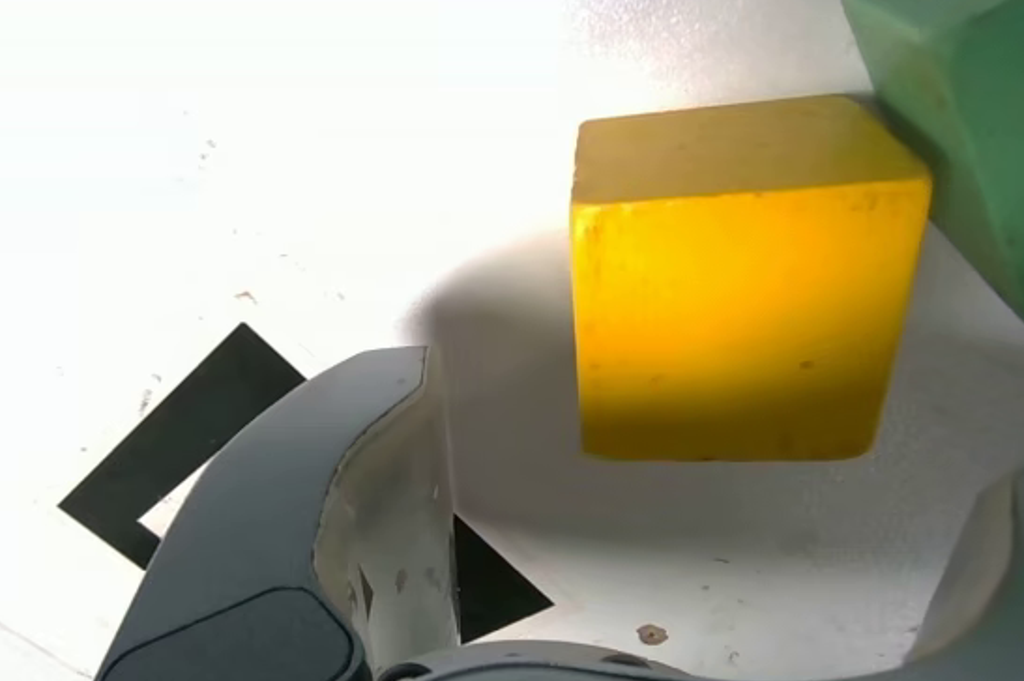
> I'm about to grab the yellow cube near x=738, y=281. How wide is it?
40 mm
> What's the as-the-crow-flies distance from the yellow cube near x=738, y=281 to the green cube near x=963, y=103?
28 mm
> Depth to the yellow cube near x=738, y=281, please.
91 mm
